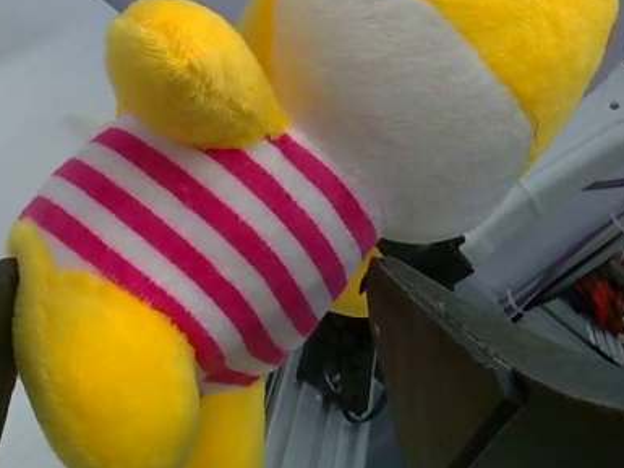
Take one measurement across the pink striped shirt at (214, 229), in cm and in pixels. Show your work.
True size ≈ 6.4 cm
Edge pixels: (99, 134), (320, 317)
Size in the image = sqrt((320 - 99)^2 + (317 - 134)^2) = 287 px
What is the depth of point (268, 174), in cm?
13.1
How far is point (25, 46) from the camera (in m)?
0.63
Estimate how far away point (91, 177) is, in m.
0.13
